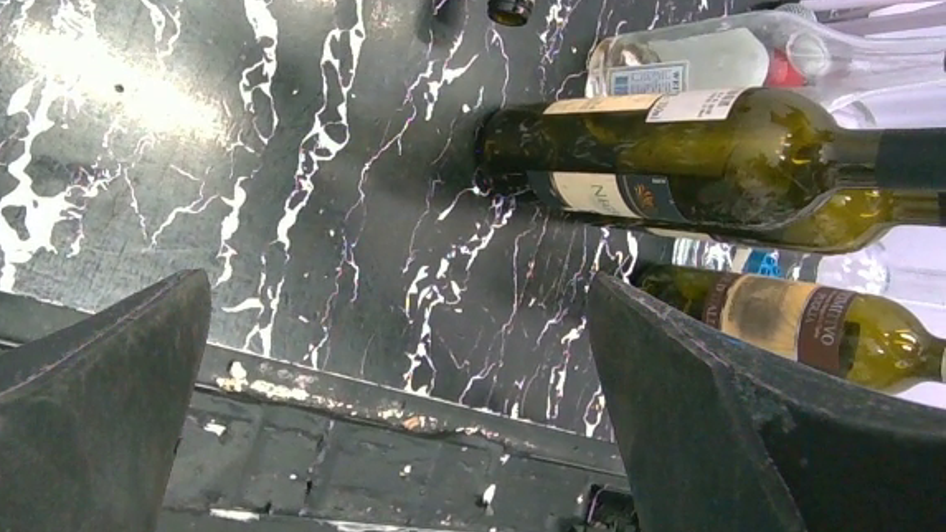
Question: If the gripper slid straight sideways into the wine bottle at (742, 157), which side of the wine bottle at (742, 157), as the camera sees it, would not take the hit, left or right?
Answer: right

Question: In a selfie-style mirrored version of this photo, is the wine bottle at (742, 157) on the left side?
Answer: yes

